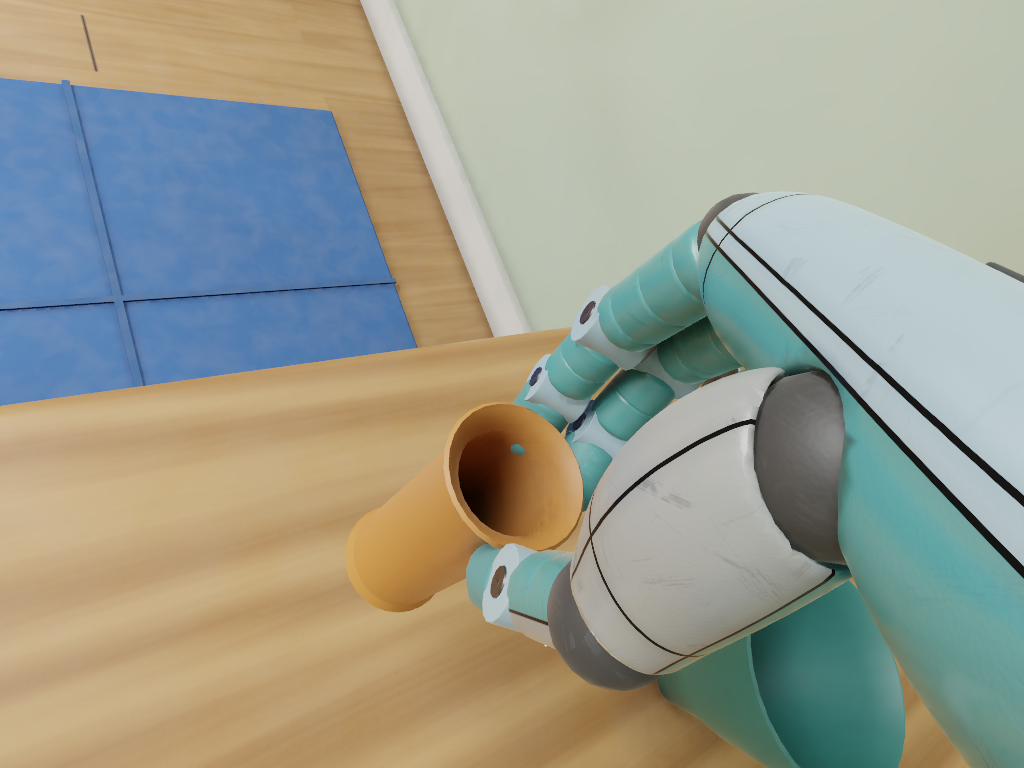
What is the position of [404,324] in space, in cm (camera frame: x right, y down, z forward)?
(-21.8, -12.1, 130.7)

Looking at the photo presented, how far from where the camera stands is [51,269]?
1013 millimetres

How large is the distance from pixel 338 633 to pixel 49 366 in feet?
2.86

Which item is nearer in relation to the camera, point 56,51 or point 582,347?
point 582,347

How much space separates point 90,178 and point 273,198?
11.96 inches

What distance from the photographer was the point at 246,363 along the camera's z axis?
110.8 centimetres

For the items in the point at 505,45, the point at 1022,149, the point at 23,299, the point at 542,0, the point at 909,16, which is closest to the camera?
the point at 1022,149

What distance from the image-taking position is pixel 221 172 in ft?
4.07

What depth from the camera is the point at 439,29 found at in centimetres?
145.0

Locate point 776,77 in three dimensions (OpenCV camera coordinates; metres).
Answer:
(0.353, -0.409, 0.858)

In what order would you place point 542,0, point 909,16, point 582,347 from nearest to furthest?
1. point 582,347
2. point 909,16
3. point 542,0

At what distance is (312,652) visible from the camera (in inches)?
12.95

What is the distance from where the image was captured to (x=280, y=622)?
327 millimetres

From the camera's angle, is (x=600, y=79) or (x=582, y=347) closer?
(x=582, y=347)

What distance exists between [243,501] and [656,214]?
2.861ft

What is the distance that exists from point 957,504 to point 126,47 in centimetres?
159.5

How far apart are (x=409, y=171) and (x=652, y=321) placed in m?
1.46

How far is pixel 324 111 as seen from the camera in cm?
143.5

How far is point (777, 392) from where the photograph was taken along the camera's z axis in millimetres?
88

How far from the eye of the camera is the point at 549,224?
4.133ft

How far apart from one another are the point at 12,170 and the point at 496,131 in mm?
855

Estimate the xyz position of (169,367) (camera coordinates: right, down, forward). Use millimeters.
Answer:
(-555, -27, 1042)

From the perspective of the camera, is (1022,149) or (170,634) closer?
(170,634)
